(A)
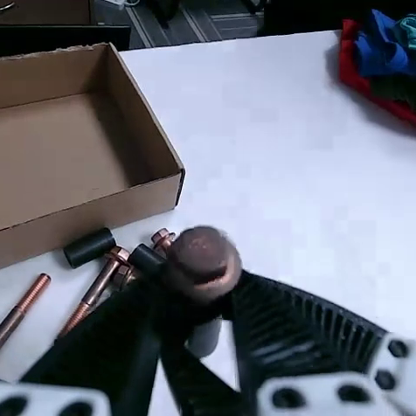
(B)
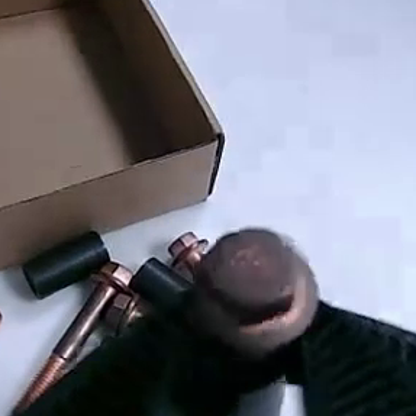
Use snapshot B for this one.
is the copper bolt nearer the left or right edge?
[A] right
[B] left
B
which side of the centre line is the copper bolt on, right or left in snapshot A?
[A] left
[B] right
A
